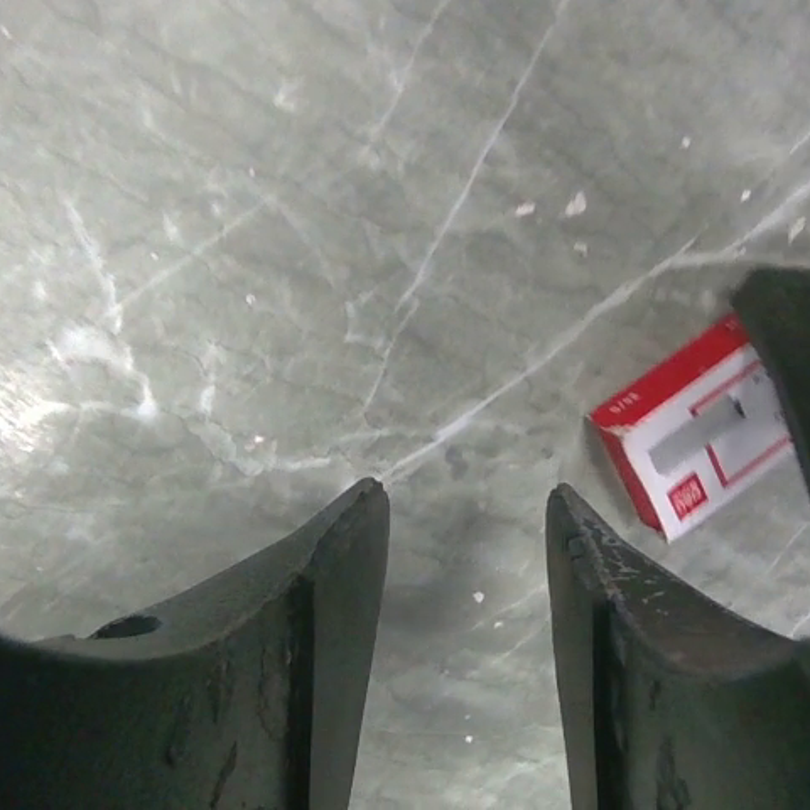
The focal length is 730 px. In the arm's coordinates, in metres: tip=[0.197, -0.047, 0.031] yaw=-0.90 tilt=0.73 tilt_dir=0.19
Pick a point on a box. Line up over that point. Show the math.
Box: at (692, 422)
Going straight down, the gripper lands at: (422, 453)
Error right in the picture ~ 0.069 m
Error up in the picture ~ 0.004 m
Picture right, in the arm's axes = (cos(yaw), sin(yaw)) = (cos(-0.90), sin(-0.90)) = (0.622, -0.783)
Picture up, in the arm's axes = (-sin(yaw), cos(yaw)) = (0.783, 0.622)
Move = error right * picture right + error up * picture up = 0.069 * (0.622, -0.783) + 0.004 * (0.783, 0.622) = (0.046, -0.052) m
New position = tip + move = (0.197, -0.047) + (0.046, -0.052) = (0.243, -0.099) m
Distance to move = sqrt(0.046**2 + (-0.052)**2) = 0.069 m
Lined up before the move (within 0.02 m)? 0.069 >= 0.02, so no
